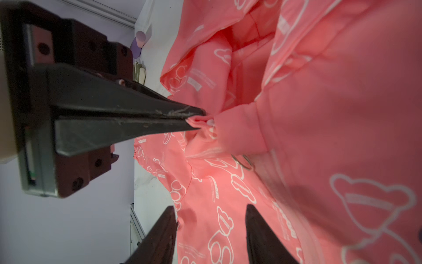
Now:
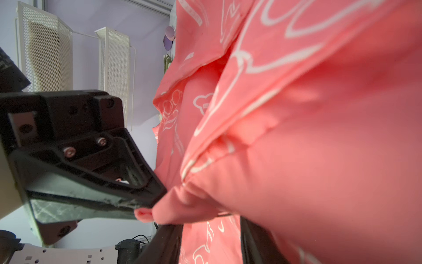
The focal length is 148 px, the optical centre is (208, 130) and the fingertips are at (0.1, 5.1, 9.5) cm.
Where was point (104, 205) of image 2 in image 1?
[153, 118]
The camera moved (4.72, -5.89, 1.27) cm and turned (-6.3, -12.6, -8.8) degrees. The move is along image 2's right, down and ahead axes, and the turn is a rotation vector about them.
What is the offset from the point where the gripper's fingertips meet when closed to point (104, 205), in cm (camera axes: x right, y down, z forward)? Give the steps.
Match in image 1: (153, 118)
Lens distortion: small
Without the rotation = (153, 118) rotated by (6.3, 12.6, 8.8) degrees = (191, 97)
Parallax in y = 97 - 205 = -108 px
Pixels from centre = 97 - 130 = -33 px
Depth = (focal length * move down - pixels from centre * move ahead) / parallax = (148 * (-5.89) - (-33) * 1.27) / (-108) = (-871.72 - (-41.91)) / (-108) = -829.81 / (-108) = 7.7 cm
Right of the camera ≈ -5.5 cm
Down from the camera ≈ 3.7 cm
Offset = (right, down, depth) - fingertips = (-5.5, 3.7, 7.7) - (0.1, 5.1, 9.5) = (-5.6, -1.4, -1.8) cm
If I closed now, would that point be between the fingertips? no
